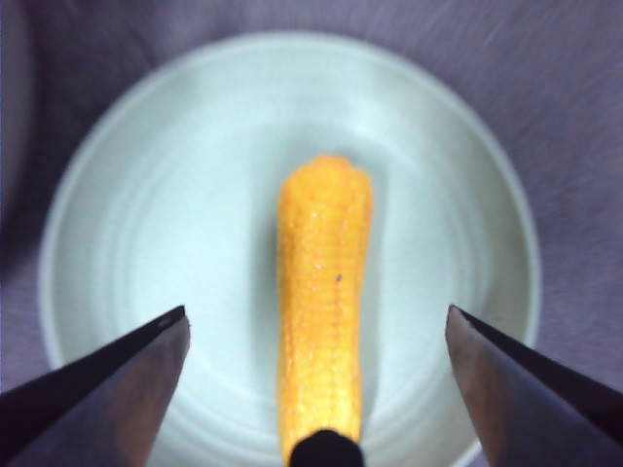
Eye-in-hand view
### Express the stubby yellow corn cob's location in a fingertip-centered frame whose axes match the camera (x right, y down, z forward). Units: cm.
(0.3, -3.9, 3.7)

